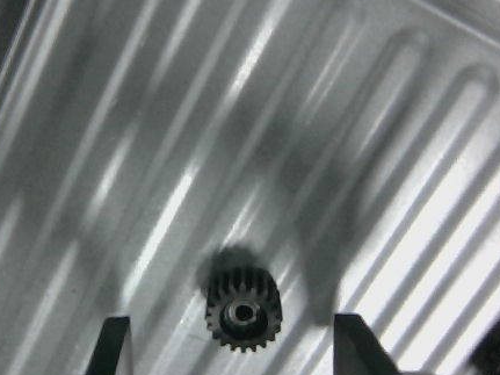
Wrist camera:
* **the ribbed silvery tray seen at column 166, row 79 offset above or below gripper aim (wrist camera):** Up by 7.7 cm.
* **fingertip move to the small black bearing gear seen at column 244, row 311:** Right by 0.3 cm, then up by 1.2 cm, then back by 0.6 cm.
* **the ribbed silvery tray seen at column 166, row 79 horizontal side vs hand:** Left.
